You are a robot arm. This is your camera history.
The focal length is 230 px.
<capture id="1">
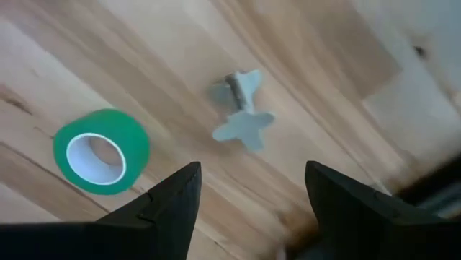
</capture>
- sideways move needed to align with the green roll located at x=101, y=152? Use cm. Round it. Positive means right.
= -12
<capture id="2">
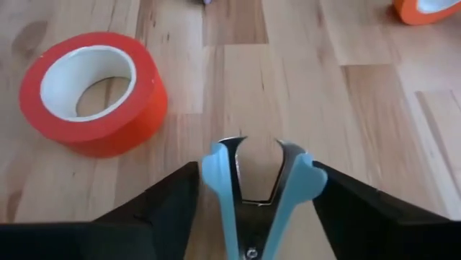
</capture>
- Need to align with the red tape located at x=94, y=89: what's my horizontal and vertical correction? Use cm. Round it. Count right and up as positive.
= (-9, 3)
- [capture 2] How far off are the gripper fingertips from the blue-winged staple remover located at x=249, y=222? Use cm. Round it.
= 2
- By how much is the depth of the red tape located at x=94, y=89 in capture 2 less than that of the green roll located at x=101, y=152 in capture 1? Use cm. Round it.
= 6
